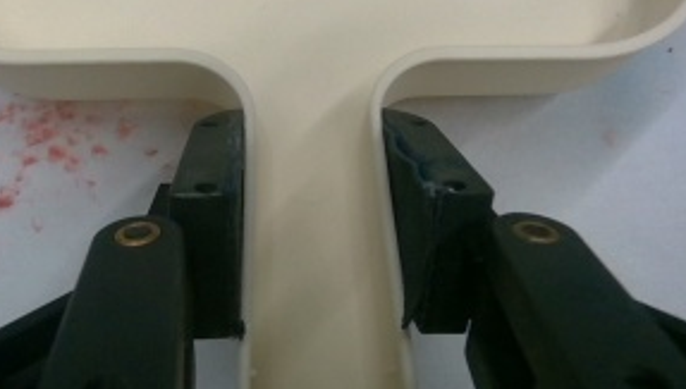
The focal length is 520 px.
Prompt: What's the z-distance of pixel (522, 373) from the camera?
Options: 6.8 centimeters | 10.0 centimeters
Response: 6.8 centimeters

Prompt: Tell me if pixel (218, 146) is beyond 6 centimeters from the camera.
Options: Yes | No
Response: Yes

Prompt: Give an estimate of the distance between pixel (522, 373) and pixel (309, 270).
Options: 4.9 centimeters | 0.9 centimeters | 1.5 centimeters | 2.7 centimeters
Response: 4.9 centimeters

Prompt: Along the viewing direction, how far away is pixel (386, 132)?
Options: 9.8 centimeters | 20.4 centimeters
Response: 9.8 centimeters

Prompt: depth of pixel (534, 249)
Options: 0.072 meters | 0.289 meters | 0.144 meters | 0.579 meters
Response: 0.072 meters

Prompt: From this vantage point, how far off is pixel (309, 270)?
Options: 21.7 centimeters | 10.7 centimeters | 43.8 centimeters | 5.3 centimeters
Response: 10.7 centimeters

